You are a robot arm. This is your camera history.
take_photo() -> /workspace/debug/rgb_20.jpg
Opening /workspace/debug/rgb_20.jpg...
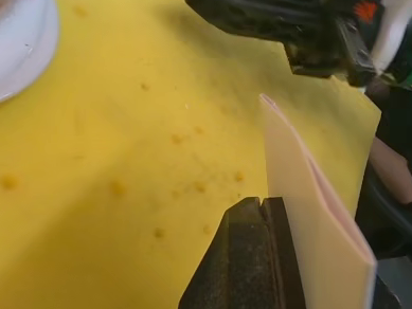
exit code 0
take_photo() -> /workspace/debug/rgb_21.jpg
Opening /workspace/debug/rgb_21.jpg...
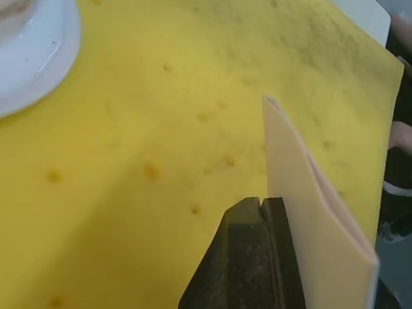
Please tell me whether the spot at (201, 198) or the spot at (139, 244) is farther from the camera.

The spot at (201, 198)

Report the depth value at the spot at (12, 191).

11.6cm

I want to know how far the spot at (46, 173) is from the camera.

12.4cm

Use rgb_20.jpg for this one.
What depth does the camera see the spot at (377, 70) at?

22.6cm

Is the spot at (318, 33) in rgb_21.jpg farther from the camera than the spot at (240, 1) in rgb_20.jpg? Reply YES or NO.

YES

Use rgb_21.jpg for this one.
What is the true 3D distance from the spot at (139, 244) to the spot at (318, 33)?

23.4cm

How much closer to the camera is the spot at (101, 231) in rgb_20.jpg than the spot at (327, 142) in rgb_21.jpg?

9.9cm

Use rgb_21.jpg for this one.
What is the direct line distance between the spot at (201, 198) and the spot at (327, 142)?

10.3cm

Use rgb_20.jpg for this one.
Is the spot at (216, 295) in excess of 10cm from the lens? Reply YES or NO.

NO

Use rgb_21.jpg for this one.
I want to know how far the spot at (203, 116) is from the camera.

17.9cm

